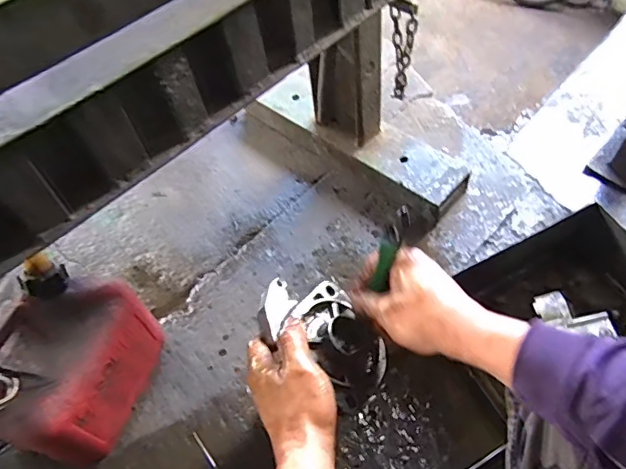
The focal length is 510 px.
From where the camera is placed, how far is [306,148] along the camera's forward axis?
3.903 feet

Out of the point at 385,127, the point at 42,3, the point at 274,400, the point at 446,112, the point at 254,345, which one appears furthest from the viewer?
the point at 446,112

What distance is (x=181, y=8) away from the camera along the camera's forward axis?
0.581 metres

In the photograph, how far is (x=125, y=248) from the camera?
107.9 cm

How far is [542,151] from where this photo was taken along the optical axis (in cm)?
109.9

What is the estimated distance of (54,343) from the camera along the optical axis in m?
0.739

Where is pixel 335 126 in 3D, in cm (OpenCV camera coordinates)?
(5.4, -23.9, 113.3)

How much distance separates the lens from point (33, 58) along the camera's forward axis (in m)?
0.673

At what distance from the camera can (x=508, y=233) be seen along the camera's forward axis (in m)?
0.997

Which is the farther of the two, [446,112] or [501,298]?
[446,112]

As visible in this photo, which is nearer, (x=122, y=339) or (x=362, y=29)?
(x=122, y=339)

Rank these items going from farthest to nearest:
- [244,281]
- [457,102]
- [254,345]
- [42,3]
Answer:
1. [457,102]
2. [244,281]
3. [42,3]
4. [254,345]

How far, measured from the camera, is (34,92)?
1.700ft

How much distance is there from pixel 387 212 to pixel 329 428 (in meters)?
0.692

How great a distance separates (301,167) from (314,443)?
822mm

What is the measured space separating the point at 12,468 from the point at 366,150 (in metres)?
0.832

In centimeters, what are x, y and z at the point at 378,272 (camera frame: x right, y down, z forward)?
(6.1, 3.5, 45.8)

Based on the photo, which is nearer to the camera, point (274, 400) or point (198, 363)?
point (274, 400)

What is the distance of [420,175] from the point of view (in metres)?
1.023

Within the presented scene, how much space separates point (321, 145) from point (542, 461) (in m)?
0.855

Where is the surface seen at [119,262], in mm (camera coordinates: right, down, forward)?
(-377, 56, 1059)

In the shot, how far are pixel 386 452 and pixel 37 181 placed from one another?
0.593 metres

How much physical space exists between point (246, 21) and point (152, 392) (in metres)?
0.618
